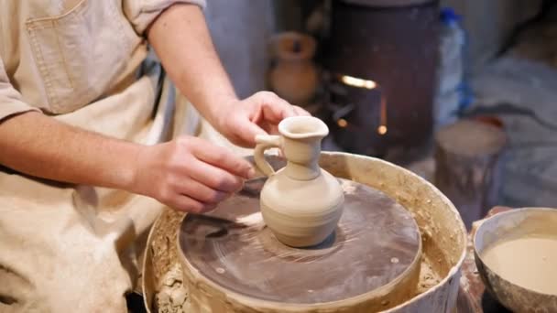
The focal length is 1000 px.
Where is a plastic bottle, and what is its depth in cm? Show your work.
Position in the image: (451, 70)
Endpoints: (450, 123), (452, 9)
Apparent size = √((452 − 450)² + (123 − 9)²) = 114 px
Real size ≈ 31.3 cm
Depth = focal length × real size / apparent size = 1000 × 31.3 / 114 = 274.6 cm
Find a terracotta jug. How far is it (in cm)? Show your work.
Position in the image: (299, 185)
Endpoints: (291, 117), (306, 245)
Apparent size = √((306 − 291)² + (245 − 117)²) = 129 px
Real size ≈ 15.4 cm
Depth = focal length × real size / apparent size = 1000 × 15.4 / 129 = 119.4 cm
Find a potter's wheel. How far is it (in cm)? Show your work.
Position in the image: (311, 270)
Endpoints: (180, 248), (420, 252)
Apparent size = √((420 − 180)² + (252 − 248)²) = 240 px
Real size ≈ 29.1 cm
Depth = focal length × real size / apparent size = 1000 × 29.1 / 240 = 121.2 cm
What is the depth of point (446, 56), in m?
2.687
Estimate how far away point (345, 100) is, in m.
2.476
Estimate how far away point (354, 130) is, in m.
2.504
